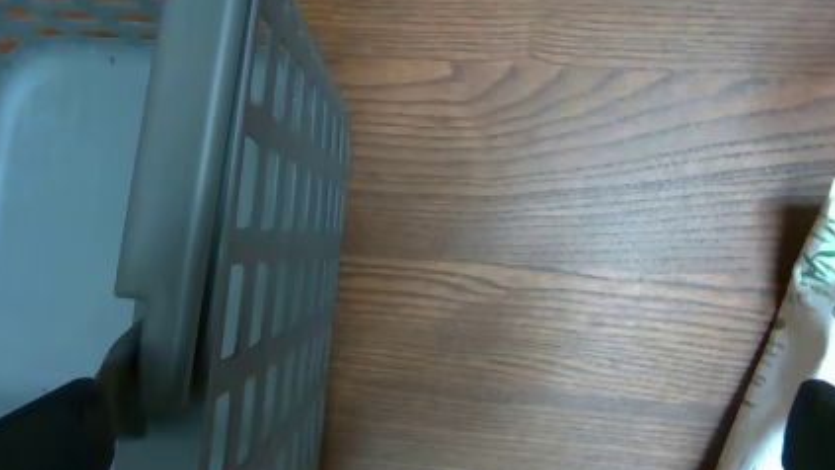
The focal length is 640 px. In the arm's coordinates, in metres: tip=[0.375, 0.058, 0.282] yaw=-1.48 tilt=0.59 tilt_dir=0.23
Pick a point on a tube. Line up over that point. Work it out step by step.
Tube: at (818, 326)
Spot straight below the gripper: (480, 307)
Offset right in the image ≈ 0.174 m
Offset up in the image ≈ -0.006 m
Image right, in the arm's axes = (cos(yaw), sin(yaw)) = (cos(-1.48), sin(-1.48)) = (0.091, -0.996)
Image up, in the arm's axes = (-sin(yaw), cos(yaw)) = (0.996, 0.091)
Move = offset right × image right + offset up × image up = 0.174 × (0.091, -0.996) + (-0.006) × (0.996, 0.091) = (0.010, -0.174) m
Goal = tip + move = (0.375, 0.058) + (0.010, -0.174) = (0.385, -0.116) m
Distance to move = √(0.010² + (-0.174)²) = 0.174 m
Lined up already (within 0.02 m)? 0.174 ≥ 0.02, so no
